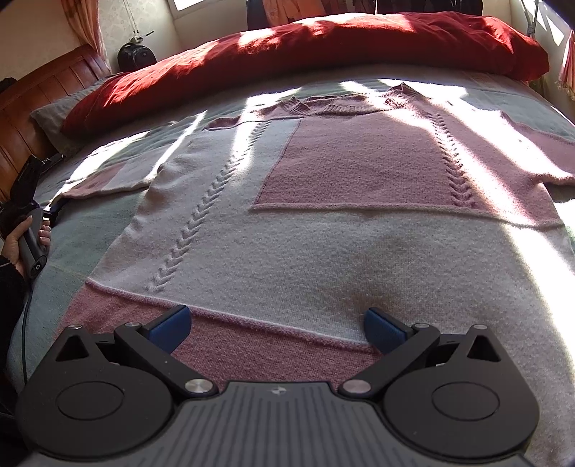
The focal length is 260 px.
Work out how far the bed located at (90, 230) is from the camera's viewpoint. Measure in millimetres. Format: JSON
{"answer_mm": 310}

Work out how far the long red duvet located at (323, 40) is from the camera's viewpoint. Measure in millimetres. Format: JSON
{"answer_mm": 495}

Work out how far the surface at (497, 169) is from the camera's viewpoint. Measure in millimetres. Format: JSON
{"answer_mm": 183}

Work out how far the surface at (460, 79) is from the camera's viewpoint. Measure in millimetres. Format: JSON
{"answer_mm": 394}

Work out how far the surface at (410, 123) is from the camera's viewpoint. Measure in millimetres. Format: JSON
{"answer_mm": 264}

